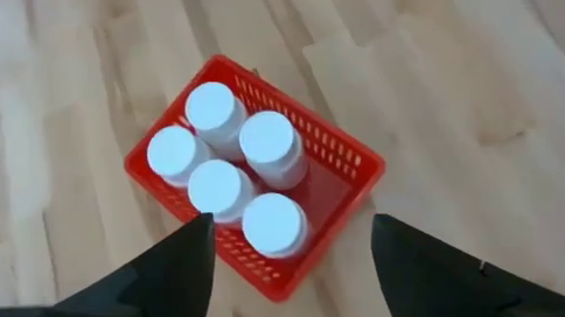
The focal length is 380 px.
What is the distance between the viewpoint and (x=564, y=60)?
11.84 inches

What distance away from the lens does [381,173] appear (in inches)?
9.43

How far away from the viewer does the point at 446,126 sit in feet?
0.984

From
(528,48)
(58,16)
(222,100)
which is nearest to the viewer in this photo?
(222,100)

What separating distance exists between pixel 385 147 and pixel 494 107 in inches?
3.42

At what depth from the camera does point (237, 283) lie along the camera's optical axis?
28.8cm

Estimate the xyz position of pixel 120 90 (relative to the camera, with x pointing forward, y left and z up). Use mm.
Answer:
(359, 157, 66)

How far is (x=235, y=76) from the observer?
28.8 cm

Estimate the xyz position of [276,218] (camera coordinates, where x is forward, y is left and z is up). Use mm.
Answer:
(225, 4, -36)

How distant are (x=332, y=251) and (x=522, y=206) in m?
0.137

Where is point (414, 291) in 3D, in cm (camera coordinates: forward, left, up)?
(8.3, -2.9, -2.9)

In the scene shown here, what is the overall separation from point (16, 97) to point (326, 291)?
0.364 meters

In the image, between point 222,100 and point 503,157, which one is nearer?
point 222,100

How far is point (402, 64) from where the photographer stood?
0.321 meters

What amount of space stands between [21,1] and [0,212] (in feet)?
0.817

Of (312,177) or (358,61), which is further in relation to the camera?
(358,61)

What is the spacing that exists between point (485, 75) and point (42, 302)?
410 millimetres

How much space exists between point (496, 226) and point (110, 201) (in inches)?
12.11

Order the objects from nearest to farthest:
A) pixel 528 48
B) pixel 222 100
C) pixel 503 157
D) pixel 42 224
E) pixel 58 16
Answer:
pixel 222 100
pixel 503 157
pixel 528 48
pixel 42 224
pixel 58 16

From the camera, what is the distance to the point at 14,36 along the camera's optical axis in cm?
40.4

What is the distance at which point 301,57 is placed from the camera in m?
0.338

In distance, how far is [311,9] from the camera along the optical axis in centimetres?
35.2

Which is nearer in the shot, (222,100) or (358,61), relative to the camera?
(222,100)
